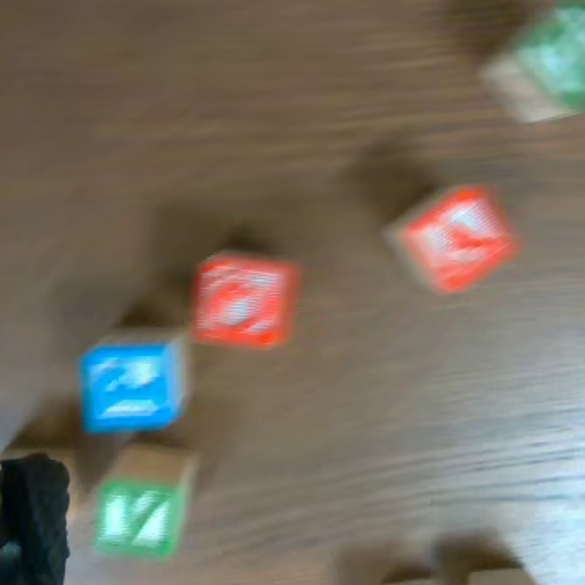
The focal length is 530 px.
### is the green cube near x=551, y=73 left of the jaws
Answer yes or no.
no

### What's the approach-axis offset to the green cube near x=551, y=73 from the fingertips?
Measured along the approach axis, the fingertips are short of the green cube near x=551, y=73 by 136 mm.

